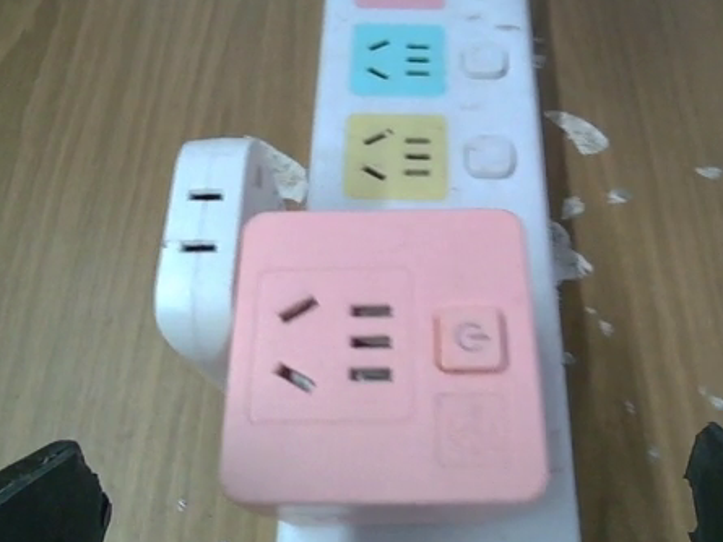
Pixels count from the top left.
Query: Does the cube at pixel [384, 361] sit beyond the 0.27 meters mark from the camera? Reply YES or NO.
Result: NO
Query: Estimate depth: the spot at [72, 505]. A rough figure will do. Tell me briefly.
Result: Maybe 0.09 meters.
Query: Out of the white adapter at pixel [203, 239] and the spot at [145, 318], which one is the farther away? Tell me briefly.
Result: The spot at [145, 318] is further.
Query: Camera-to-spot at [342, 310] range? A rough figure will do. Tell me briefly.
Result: That's 0.13 meters.
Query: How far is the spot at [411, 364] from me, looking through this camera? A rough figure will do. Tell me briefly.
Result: It's 0.12 meters away.
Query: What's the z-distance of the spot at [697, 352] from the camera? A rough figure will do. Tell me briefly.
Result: That's 0.21 meters.
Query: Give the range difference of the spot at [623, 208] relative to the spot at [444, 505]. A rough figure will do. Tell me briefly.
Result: 0.12 meters more distance.
